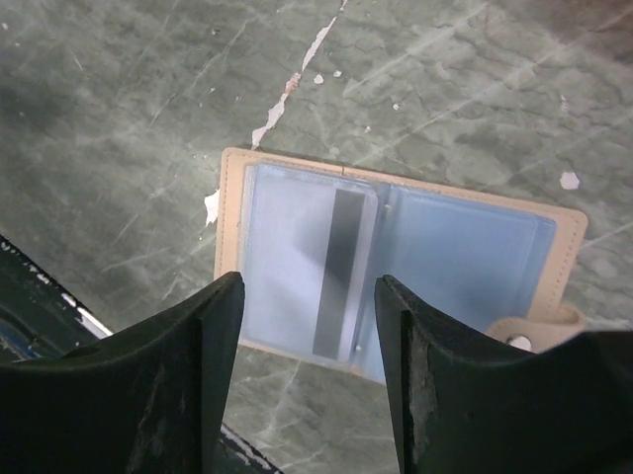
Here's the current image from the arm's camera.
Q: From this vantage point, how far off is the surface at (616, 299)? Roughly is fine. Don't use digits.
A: Sixteen centimetres
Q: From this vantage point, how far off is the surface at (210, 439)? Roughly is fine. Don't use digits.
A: Eleven centimetres
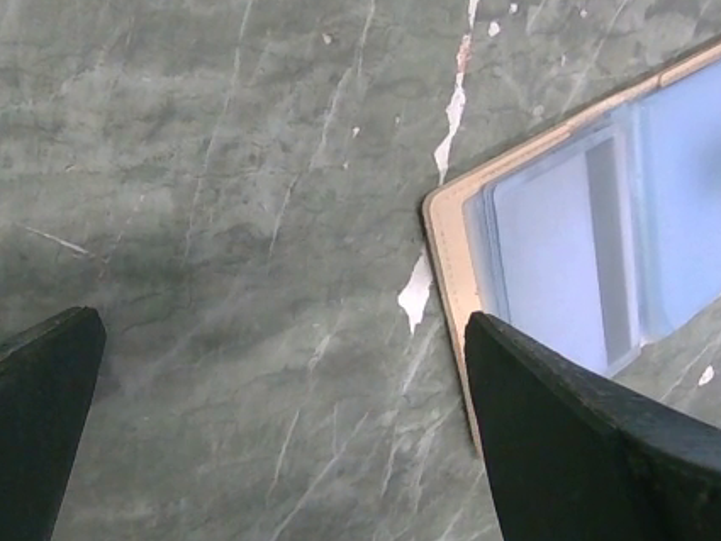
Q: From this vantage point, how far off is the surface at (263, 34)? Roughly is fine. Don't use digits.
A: Fifteen centimetres
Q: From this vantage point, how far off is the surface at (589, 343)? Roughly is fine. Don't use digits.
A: Twenty-four centimetres
